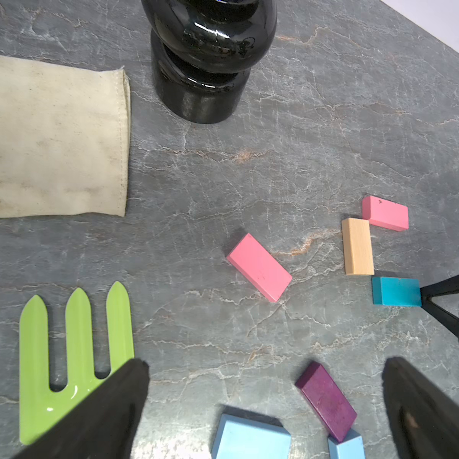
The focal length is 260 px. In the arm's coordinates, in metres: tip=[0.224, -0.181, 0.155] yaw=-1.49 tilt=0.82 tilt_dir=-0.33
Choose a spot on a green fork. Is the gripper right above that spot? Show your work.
Green fork: pixel (77, 357)
Where the gripper would land: (195, 332)
Offset right in the image: about -0.083 m
Offset up in the image: about -0.012 m
Image right, in the arm's axes = (cos(yaw), sin(yaw)) = (cos(-1.49), sin(-1.49)) = (0.081, -0.997)
Image up, in the arm's axes = (-sin(yaw), cos(yaw)) = (0.997, 0.081)
Move = offset right * image right + offset up * image up = -0.083 * (0.081, -0.997) + (-0.012) * (0.997, 0.081) = (-0.019, 0.082) m
Goal = tip + move = (0.224, -0.181) + (-0.019, 0.082) = (0.205, -0.099) m
Length of the move = sqrt((-0.019)^2 + 0.082^2) = 0.084 m
Lined up (within 0.02 m)? 0.084 >= 0.02, so no
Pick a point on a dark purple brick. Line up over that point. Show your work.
Dark purple brick: pixel (326, 400)
Where the gripper would land: (195, 332)
Offset right in the image: about 0.120 m
Offset up in the image: about -0.059 m
Image right, in the arm's axes = (cos(yaw), sin(yaw)) = (cos(-1.49), sin(-1.49)) = (0.081, -0.997)
Image up, in the arm's axes = (-sin(yaw), cos(yaw)) = (0.997, 0.081)
Move = offset right * image right + offset up * image up = 0.120 * (0.081, -0.997) + (-0.059) * (0.997, 0.081) = (-0.049, -0.124) m
Goal = tip + move = (0.224, -0.181) + (-0.049, -0.124) = (0.175, -0.305) m
Length of the move = sqrt((-0.049)^2 + (-0.124)^2) = 0.133 m
Lined up before the move (within 0.02 m)? 0.133 >= 0.02, so no
